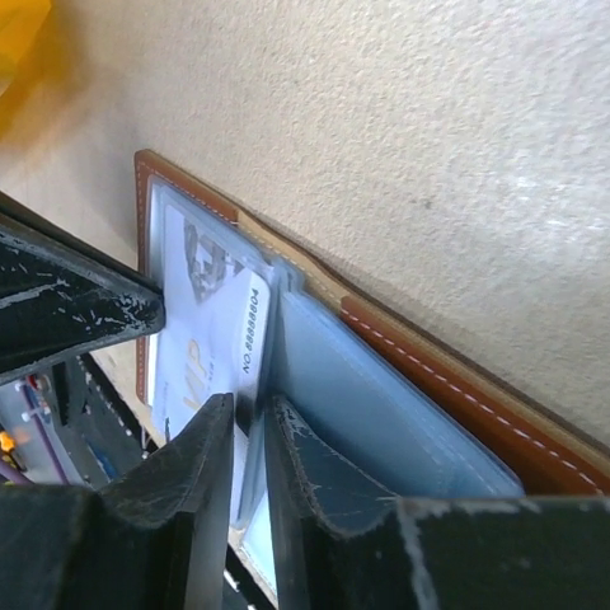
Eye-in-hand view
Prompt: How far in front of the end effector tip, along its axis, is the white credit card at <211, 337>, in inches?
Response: 0.8 in.

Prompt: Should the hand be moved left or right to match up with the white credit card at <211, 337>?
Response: Left.

